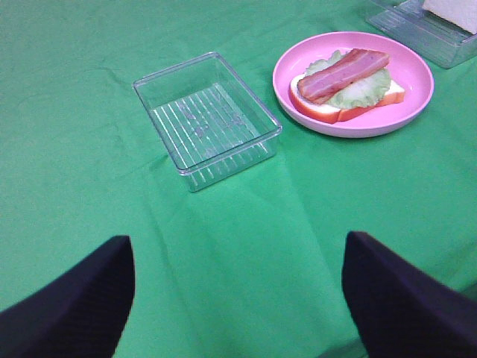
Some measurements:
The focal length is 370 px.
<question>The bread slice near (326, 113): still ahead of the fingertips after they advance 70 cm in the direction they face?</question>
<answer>nope</answer>
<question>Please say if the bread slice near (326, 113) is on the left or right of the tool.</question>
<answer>right</answer>
